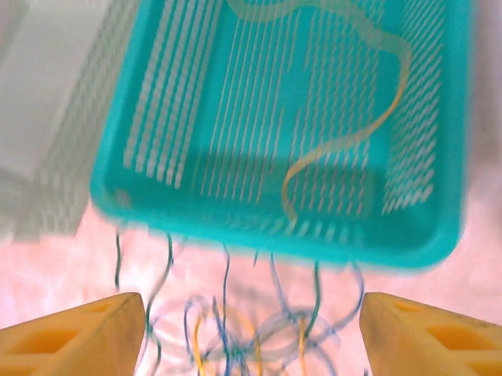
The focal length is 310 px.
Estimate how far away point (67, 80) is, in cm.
41.6
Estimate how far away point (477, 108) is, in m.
0.29
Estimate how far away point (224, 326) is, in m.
0.30
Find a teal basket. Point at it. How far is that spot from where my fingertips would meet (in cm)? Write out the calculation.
Where the fingertips would meet: pixel (253, 307), depth ~ 9.3 cm
Teal basket: pixel (234, 88), depth ~ 35.1 cm
Ahead = object depth - fingertip depth = 35.1 - 9.3 = 25.8 cm
Right of the fingertips ~ -2.0 cm
Down from the fingertips ~ -15.3 cm
Straight-line distance = sqrt(ahead**2 + right**2 + down**2) = sqrt(25.8**2 + (-2.0)**2 + (-15.3)**2) = 30.1 cm
